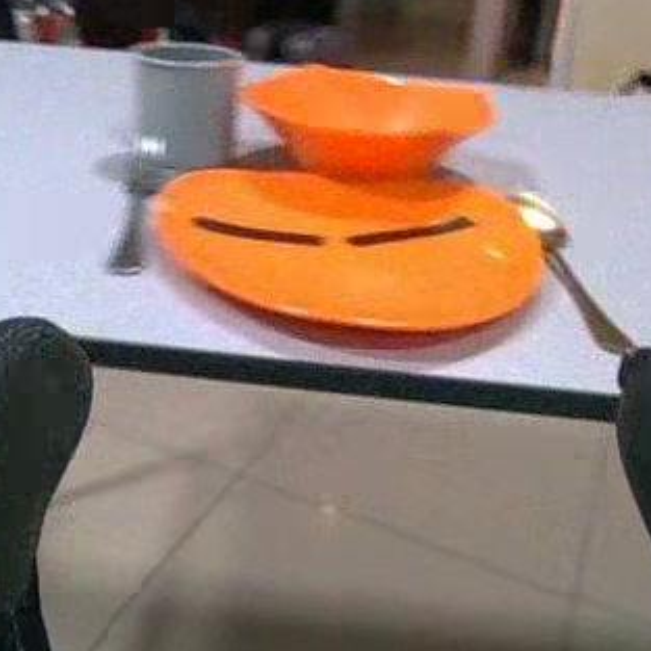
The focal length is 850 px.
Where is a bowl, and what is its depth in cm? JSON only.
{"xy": [337, 107], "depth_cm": 64.5}
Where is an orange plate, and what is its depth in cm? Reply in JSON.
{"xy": [290, 242], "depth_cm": 48.1}
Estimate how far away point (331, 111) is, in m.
0.641
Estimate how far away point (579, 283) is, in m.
0.469
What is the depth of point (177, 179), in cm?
53.0
